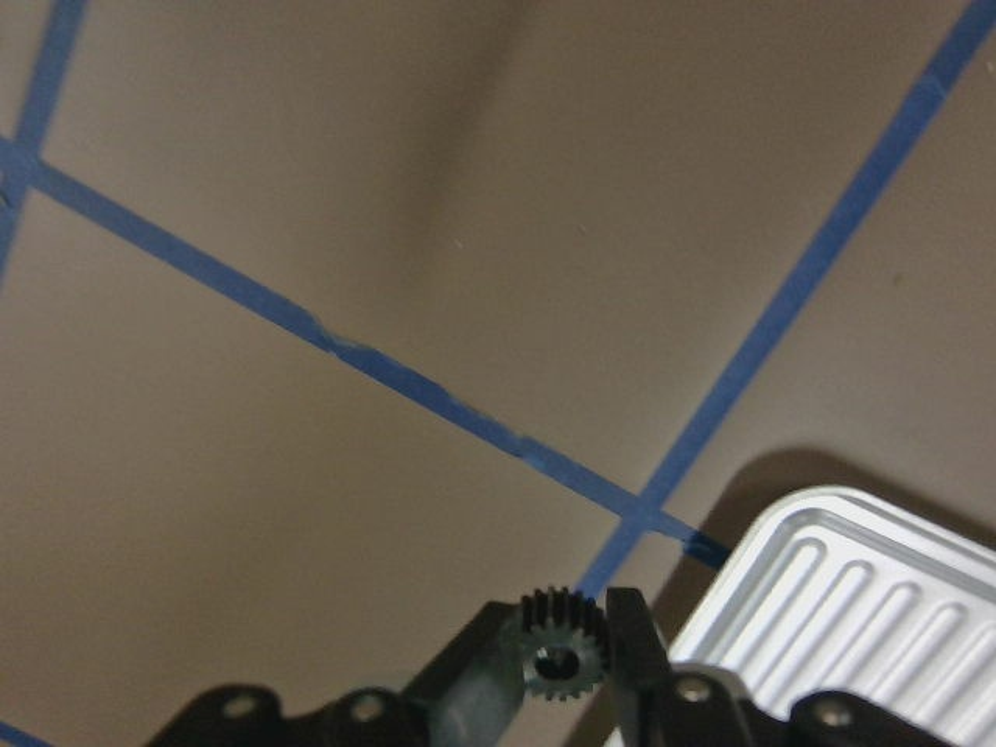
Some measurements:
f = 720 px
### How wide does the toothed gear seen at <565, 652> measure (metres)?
0.015

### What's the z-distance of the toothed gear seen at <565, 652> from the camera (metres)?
0.137

